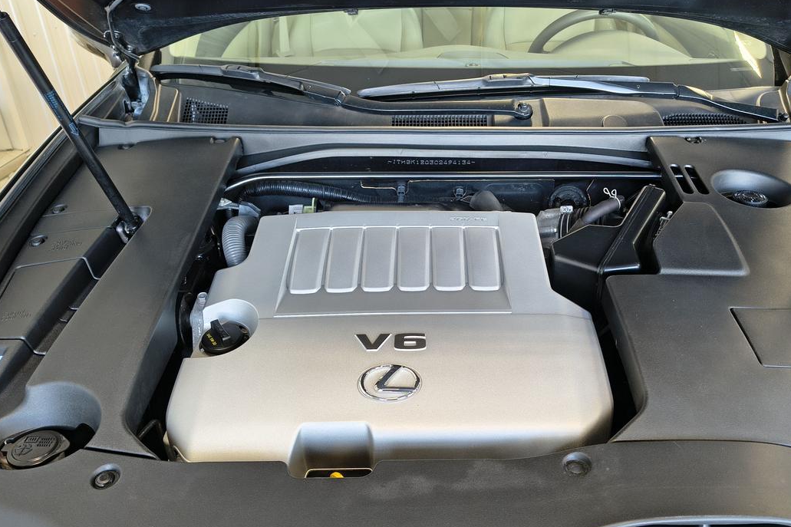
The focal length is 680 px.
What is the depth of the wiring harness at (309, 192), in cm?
114.0
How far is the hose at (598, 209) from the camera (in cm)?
110.5
